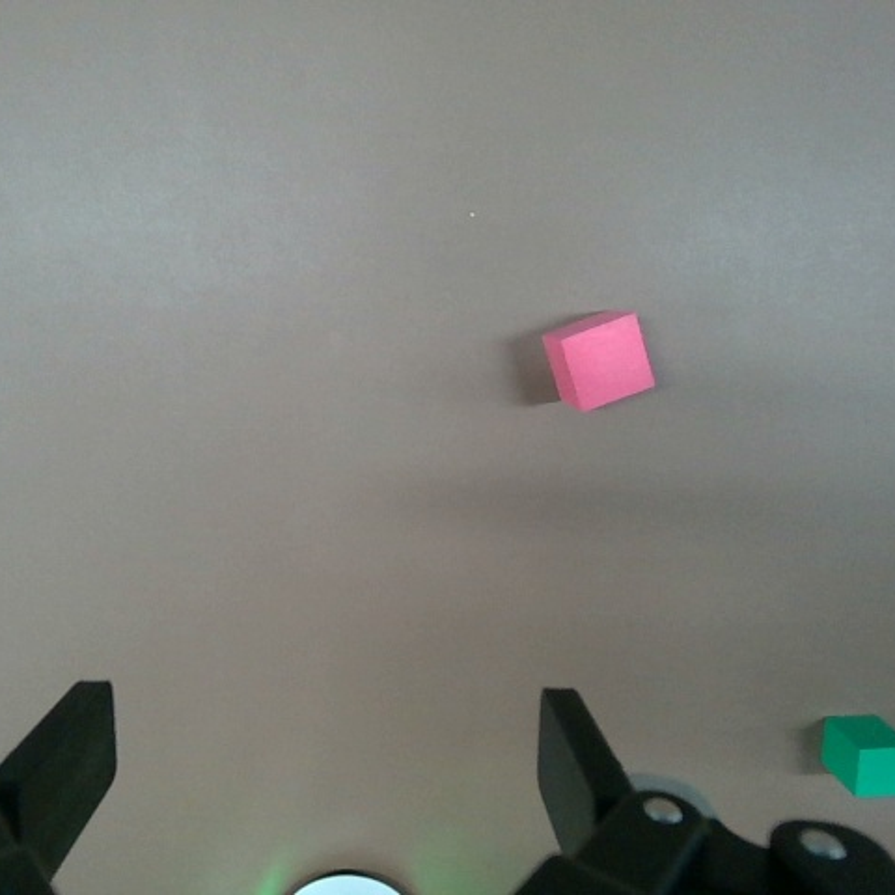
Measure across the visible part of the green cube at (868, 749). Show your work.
Physical span ≈ 7.0 cm
Edge pixels: (868, 716), (868, 797)
Span in the image = 797 − 716 = 81 px
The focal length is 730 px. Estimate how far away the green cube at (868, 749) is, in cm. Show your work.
Distance = focal length × physical span / span in the image = 730 × 7.0 / 81 = 63.1 cm
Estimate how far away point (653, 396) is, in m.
0.61
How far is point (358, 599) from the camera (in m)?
0.65
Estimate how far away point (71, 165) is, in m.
0.57
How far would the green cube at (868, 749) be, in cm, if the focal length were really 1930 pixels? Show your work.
Distance = focal length × physical span / span in the image = 1930 × 7.0 / 81 = 166.8 cm
